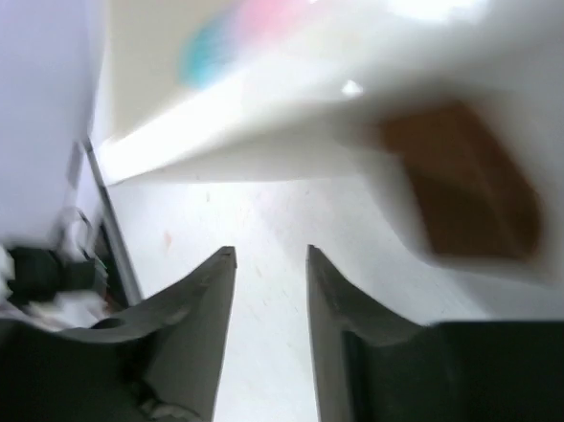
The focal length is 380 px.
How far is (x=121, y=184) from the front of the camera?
1.801 ft

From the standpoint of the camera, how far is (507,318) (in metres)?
0.164

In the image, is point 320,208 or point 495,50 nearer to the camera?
point 495,50

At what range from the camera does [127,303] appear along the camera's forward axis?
1.680 ft

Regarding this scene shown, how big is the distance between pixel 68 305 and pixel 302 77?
1.617 ft

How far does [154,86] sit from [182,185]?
0.157m

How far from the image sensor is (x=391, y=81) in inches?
8.49

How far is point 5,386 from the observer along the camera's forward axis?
0.107 feet

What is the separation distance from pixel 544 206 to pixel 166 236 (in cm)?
36.3

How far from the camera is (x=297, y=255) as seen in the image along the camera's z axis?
26.6 cm

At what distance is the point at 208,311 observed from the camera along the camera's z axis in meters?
0.098

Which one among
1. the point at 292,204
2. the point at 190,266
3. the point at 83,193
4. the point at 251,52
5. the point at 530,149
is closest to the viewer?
the point at 530,149

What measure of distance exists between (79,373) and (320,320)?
6.5 centimetres

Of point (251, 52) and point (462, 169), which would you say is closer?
point (462, 169)

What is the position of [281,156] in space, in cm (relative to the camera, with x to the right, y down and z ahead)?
(-0.1, -4.1, 28.5)

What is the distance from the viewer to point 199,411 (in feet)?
0.292

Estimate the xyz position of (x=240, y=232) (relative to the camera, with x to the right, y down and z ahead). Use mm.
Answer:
(-35, 18, 319)

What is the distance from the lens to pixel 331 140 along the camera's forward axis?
248 millimetres

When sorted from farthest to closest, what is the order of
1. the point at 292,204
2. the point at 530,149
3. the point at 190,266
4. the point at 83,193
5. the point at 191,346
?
the point at 83,193 → the point at 190,266 → the point at 292,204 → the point at 530,149 → the point at 191,346

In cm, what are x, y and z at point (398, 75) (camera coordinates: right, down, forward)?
(6.6, -7.7, 21.2)

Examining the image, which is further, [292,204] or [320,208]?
[292,204]

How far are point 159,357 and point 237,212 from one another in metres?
0.264

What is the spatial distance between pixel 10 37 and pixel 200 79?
17.54 inches
